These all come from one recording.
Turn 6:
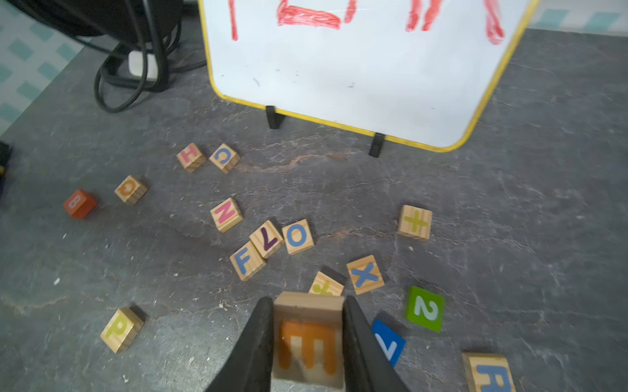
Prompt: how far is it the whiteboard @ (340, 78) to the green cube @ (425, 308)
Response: 24.5 centimetres

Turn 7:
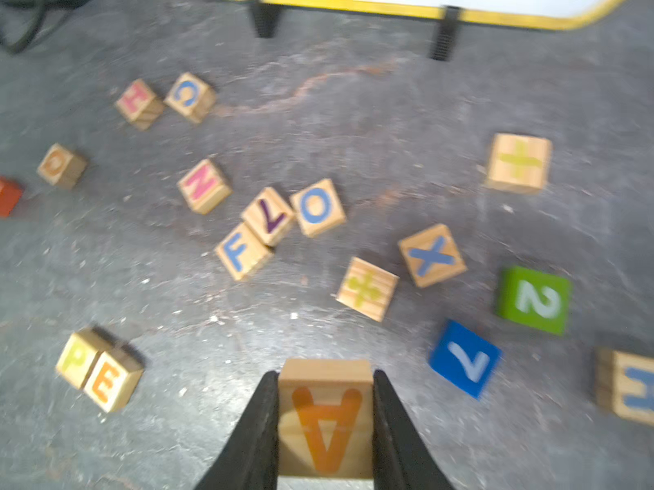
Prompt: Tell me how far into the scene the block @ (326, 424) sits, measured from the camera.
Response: 8.6 centimetres

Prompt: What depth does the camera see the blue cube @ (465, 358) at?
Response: 15.9 centimetres

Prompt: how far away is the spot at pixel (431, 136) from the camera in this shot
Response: 19.8 centimetres

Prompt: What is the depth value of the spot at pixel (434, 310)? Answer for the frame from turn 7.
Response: 18.1 centimetres

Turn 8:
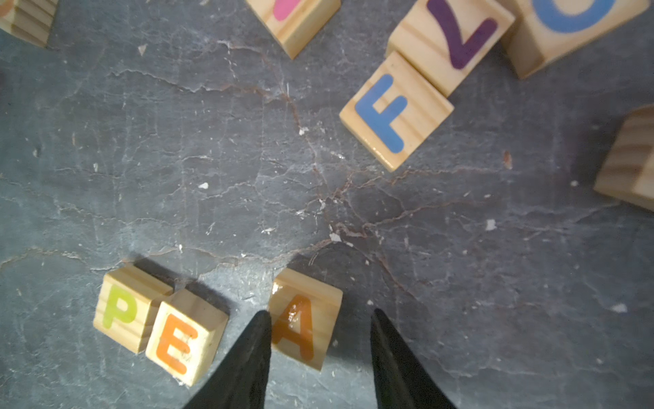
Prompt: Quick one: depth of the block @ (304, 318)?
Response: 9.6 centimetres

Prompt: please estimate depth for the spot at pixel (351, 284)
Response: 10.7 centimetres

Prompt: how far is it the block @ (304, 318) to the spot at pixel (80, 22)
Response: 19.3 centimetres

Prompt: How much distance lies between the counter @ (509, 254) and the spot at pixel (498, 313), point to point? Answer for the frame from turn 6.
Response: 5.7 centimetres

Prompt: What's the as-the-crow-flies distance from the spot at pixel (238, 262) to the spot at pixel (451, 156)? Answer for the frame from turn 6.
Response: 28.4 centimetres

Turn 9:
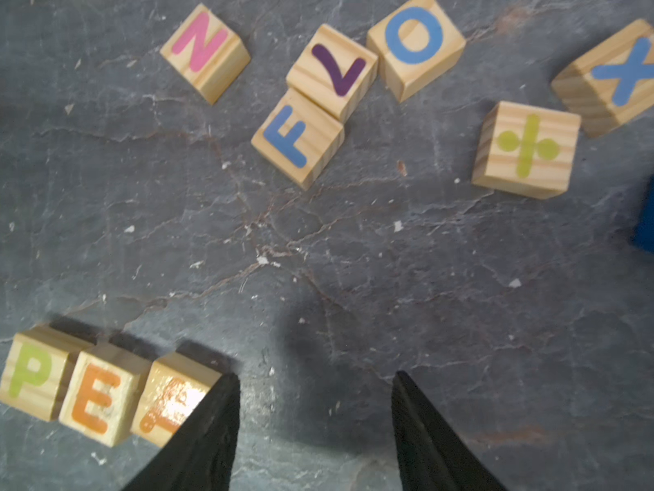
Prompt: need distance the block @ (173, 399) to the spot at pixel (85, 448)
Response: 6.4 centimetres

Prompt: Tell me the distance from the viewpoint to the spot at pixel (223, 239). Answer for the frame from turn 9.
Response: 13.3 centimetres

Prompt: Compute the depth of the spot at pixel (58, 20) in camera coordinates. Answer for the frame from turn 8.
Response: 13.2 centimetres

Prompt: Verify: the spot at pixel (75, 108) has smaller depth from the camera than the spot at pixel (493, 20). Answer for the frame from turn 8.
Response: No

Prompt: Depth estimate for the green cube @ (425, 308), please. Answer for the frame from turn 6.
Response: 20.6 centimetres

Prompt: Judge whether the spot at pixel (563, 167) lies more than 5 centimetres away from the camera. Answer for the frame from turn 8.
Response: Yes

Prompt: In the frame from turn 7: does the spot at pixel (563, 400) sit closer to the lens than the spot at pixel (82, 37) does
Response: Yes

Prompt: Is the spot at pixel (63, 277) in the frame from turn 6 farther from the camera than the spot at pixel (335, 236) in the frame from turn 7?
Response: Yes

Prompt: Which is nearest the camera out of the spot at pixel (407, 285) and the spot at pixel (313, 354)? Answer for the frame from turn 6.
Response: The spot at pixel (313, 354)

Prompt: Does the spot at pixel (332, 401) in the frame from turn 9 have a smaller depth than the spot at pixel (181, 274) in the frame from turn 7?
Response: Yes

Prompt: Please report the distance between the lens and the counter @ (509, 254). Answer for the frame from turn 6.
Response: 22.7 centimetres

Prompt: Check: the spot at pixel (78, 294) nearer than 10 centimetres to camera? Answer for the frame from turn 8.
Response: No

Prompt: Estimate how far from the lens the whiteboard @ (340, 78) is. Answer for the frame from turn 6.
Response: 26.2 centimetres

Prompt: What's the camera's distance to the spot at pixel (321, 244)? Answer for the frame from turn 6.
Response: 25.8 centimetres

